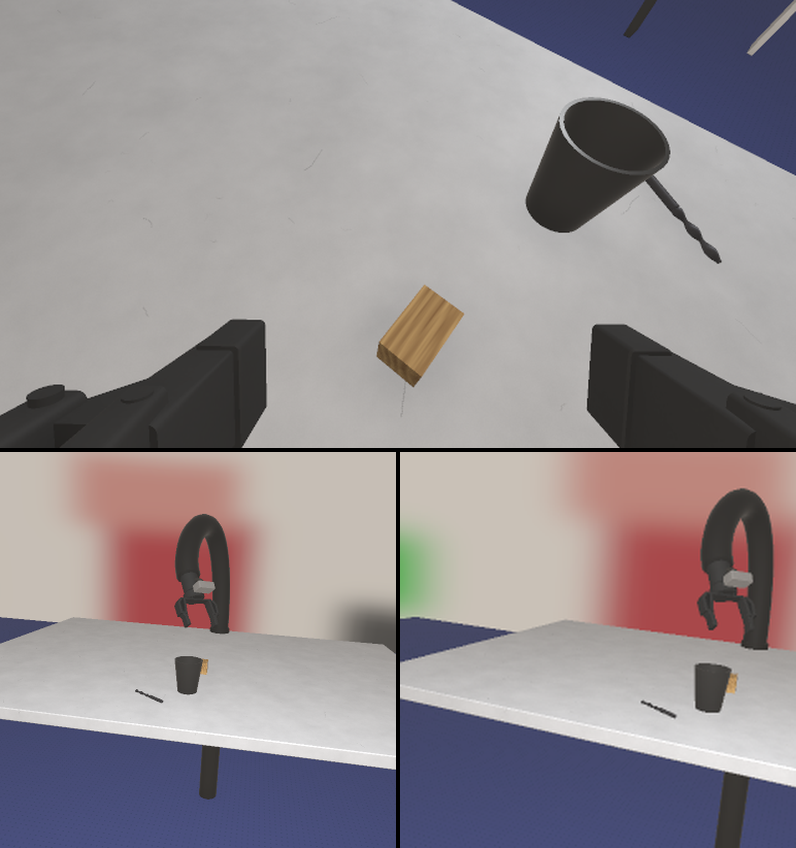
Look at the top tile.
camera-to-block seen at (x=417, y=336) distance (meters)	0.205
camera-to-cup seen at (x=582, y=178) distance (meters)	0.237
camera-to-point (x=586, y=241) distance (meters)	0.295
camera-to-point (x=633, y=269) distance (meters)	0.285
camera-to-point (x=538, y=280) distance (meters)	0.271
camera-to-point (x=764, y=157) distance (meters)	1.723
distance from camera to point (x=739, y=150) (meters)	0.379
